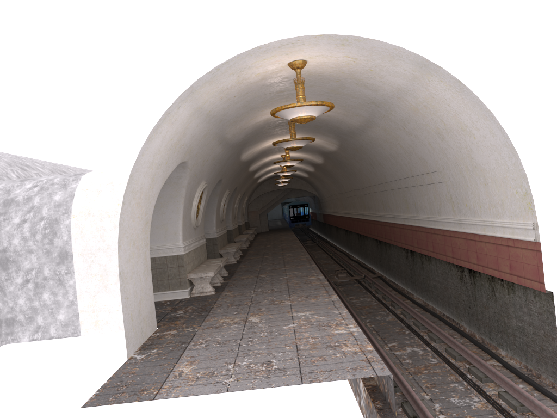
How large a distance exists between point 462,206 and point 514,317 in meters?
2.19

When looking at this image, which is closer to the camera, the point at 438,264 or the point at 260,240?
the point at 438,264

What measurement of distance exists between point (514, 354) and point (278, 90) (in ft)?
19.9

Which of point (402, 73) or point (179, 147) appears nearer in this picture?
point (402, 73)

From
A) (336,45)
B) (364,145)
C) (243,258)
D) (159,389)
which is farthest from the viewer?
(243,258)

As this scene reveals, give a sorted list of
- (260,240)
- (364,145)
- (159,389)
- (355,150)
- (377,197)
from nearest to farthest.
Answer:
(159,389) < (364,145) < (355,150) < (377,197) < (260,240)

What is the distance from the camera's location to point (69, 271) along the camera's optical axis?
8.02 metres

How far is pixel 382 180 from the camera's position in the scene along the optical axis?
14311 millimetres

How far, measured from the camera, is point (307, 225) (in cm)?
4679

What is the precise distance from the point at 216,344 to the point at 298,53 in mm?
4331

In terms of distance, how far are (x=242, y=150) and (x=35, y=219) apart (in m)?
7.29

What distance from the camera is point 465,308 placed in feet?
31.5

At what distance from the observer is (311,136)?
50.1ft

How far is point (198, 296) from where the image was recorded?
10695 millimetres

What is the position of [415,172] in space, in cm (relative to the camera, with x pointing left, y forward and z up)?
(-310, 1090, 83)

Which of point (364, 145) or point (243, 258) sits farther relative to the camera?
point (243, 258)

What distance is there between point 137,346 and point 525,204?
18.9 feet

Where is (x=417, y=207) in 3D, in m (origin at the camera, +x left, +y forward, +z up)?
(-3.37, 11.70, 0.03)

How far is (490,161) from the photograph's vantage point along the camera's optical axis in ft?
23.7

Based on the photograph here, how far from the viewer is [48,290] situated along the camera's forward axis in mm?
8009

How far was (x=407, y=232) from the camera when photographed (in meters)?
13.0

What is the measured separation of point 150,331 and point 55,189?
311 cm

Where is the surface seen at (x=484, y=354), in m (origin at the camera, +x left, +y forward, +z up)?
(-3.45, 8.09, -2.44)
